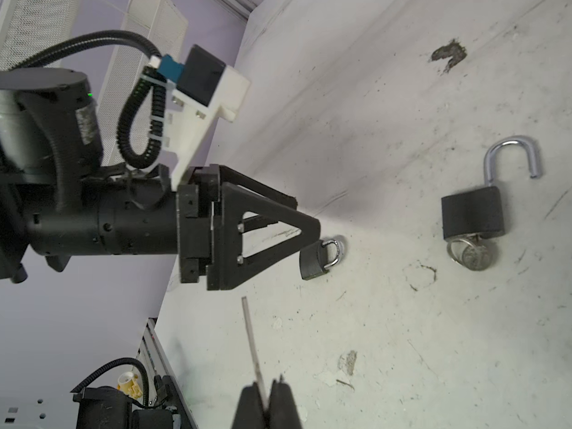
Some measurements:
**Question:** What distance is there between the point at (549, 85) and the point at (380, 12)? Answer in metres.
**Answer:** 0.205 m.

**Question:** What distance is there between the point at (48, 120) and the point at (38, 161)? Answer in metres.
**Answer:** 0.025 m.

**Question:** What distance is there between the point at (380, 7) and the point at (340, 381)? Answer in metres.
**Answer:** 0.357 m.

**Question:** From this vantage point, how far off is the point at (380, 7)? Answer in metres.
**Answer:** 0.352 m.

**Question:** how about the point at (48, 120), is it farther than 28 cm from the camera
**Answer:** No.

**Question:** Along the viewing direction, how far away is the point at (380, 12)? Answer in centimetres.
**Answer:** 34.9 cm.

